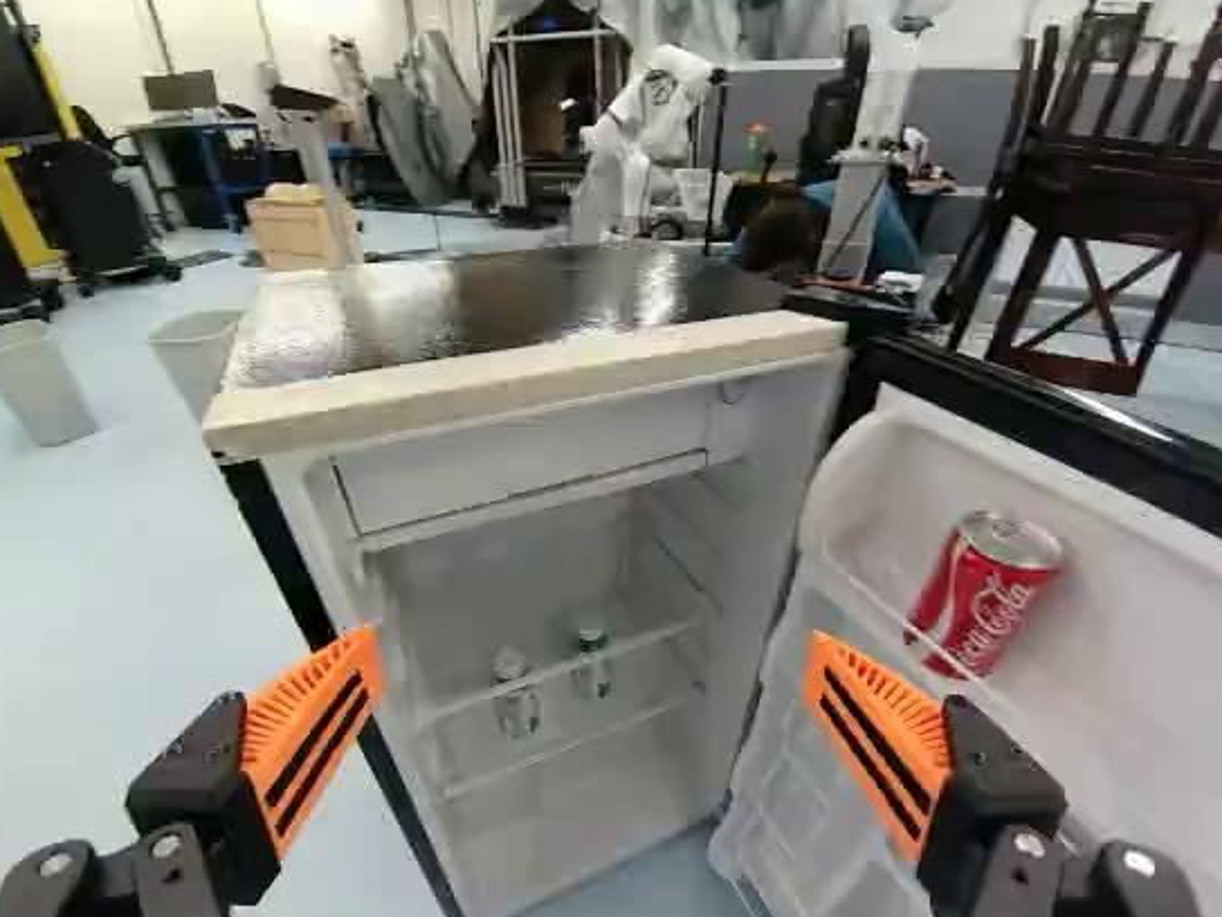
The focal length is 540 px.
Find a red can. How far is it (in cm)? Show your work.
Location: (987, 596)
Edge pixels: (925, 663), (1025, 522)
Apparent size = sqrt((1025 - 925)^2 + (663 - 522)^2) = 173 px
Physical size: about 10.9 cm
Distance from the camera = focal length * physical size / apparent size = 540 * 10.9 / 173 = 34.0 cm
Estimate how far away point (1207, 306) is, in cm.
262.3
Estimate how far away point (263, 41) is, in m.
5.523
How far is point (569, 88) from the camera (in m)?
4.468
